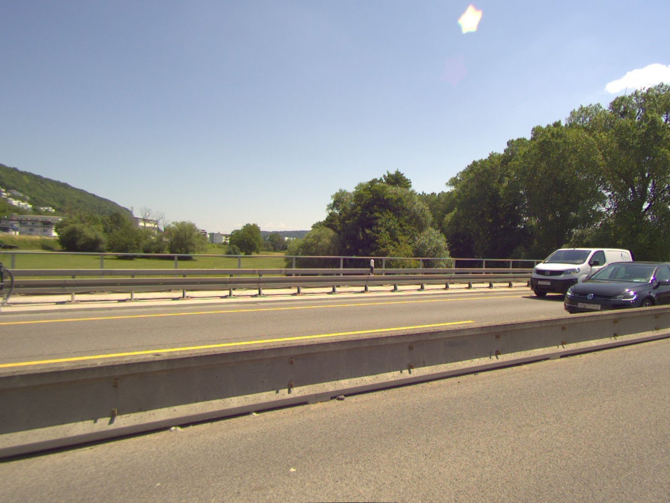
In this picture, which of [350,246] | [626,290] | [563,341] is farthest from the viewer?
[350,246]

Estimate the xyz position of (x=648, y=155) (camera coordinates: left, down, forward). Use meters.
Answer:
(-35.55, -10.51, 45.25)

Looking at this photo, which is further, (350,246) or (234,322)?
(350,246)

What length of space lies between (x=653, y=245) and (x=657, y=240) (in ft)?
7.56

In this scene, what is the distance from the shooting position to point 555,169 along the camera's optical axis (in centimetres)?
6606

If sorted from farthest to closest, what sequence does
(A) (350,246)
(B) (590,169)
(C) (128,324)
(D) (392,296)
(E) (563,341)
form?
(A) (350,246), (B) (590,169), (D) (392,296), (C) (128,324), (E) (563,341)

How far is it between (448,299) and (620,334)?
595 centimetres

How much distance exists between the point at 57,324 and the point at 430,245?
59.0 meters

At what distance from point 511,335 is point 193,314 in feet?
22.4

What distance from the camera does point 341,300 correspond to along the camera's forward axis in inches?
476

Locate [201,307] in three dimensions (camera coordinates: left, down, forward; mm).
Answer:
(3330, 1351, 10464)

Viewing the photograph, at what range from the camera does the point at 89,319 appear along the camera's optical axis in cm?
846

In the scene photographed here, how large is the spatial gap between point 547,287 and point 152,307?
13.7 metres

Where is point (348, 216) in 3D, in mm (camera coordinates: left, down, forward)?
(-2617, -6257, 76531)

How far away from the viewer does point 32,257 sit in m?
7.25

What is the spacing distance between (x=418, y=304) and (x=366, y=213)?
4921 centimetres

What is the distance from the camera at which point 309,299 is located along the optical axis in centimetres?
1233

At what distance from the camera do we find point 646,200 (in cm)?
5084

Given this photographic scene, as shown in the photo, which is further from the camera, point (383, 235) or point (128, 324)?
point (383, 235)

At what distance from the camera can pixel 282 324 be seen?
819 centimetres

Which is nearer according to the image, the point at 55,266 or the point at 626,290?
the point at 626,290

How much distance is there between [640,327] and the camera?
24.4 feet

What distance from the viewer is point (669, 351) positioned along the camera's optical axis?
20.7ft
